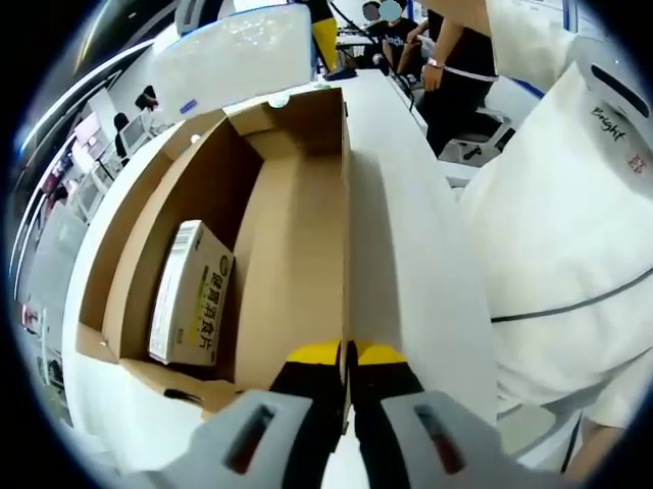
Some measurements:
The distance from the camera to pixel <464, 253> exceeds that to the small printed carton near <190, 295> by 54 millimetres.
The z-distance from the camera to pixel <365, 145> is 296 millimetres.
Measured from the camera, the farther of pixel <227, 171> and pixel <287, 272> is pixel <227, 171>.
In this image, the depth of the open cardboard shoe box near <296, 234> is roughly 219 millimetres.
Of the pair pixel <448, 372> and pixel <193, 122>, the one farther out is pixel <193, 122>.
